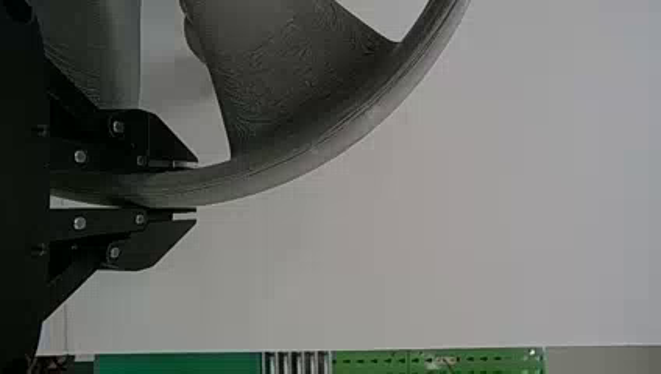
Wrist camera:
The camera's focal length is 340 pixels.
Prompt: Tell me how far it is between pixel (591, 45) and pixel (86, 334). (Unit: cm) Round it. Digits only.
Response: 58

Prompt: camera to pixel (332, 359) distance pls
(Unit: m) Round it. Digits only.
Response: 1.13

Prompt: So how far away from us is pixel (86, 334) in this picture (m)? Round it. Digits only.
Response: 0.34

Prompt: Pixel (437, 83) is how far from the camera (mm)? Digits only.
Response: 329

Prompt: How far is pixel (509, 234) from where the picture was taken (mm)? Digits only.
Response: 330

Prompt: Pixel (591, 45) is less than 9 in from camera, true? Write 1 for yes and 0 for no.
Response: 0

